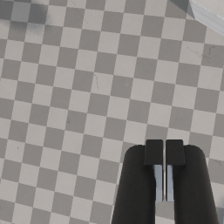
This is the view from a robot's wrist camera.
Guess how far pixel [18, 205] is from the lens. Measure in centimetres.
Around 21.0 centimetres
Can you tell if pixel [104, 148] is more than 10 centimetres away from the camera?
Yes
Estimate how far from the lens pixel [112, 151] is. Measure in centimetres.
Around 19.0 centimetres
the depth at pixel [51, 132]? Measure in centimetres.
Around 20.3 centimetres
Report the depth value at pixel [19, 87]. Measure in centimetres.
Around 21.0 centimetres
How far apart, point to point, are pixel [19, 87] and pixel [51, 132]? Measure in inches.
Around 1.4 inches
